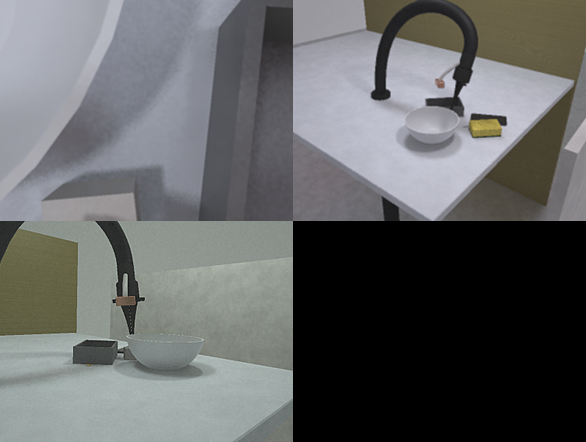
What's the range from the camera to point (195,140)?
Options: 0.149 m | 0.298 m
0.149 m
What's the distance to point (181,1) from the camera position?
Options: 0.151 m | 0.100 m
0.151 m
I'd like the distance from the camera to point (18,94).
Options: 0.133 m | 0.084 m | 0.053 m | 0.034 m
0.133 m
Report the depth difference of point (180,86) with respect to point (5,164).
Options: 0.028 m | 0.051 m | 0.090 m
0.051 m
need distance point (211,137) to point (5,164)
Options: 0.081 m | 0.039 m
0.081 m
